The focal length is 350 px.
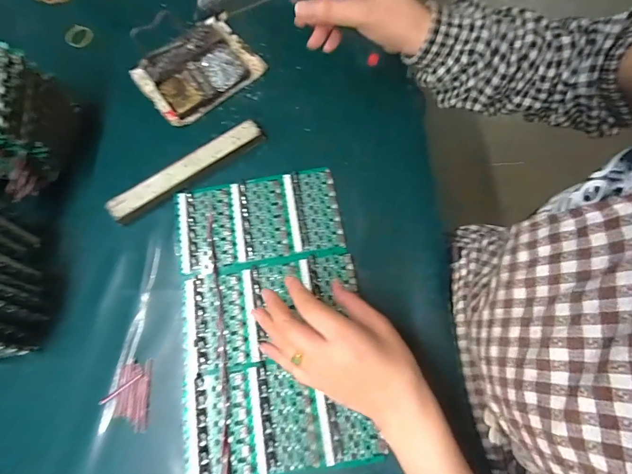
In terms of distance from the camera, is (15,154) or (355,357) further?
(15,154)

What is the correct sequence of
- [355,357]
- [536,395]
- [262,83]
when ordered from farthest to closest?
[262,83], [355,357], [536,395]

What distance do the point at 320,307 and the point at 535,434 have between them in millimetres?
165

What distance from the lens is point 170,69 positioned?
46.0 cm

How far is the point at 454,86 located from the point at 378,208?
0.496 feet

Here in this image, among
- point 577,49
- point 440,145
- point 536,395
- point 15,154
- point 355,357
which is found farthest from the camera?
point 440,145

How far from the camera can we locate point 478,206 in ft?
3.017

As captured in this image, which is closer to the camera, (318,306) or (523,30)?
(318,306)

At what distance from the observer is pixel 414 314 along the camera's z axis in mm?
366

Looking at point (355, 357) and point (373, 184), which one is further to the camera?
point (373, 184)

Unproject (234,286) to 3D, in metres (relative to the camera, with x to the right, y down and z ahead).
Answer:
(-0.089, 0.054, 0.385)

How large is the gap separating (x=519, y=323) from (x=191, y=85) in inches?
17.94

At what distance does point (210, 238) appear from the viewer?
405 millimetres

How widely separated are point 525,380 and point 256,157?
35.4cm

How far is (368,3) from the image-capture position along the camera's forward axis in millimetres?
314

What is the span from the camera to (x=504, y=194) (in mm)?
900

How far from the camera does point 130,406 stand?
13.92 inches

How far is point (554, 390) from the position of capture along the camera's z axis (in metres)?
0.209

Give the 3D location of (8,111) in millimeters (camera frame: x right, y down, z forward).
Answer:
(-311, -127, 356)

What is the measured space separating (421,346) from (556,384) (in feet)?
0.492

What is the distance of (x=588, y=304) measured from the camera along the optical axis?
20.1 cm

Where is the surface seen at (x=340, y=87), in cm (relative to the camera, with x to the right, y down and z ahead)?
(3.2, -19.5, 46.1)

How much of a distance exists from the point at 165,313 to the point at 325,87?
0.342m
